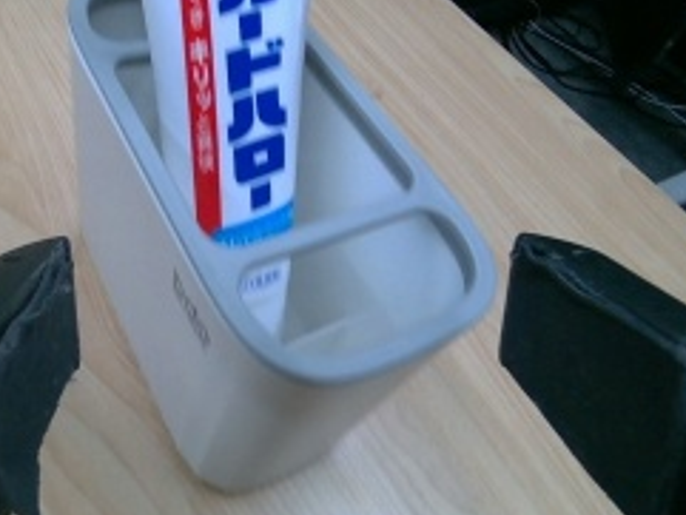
Given point (186, 405) and point (152, 21), return the one farther from the camera. Point (186, 405) is deeper.
Depth comparison between point (636, 101) and point (169, 513): which is farther? Point (636, 101) lies farther out.
Looking at this photo, would you say point (636, 174) is nearer to the camera than point (380, 311)? Write 1 for yes and 0 for no. 0
Work out how far point (217, 38) is from the camera's viewpoint. (in centimetres) It's 15.4 cm away.
Please give distance of point (169, 513) from point (636, 101). (in centimetres) Somewhere around 166.3 cm.
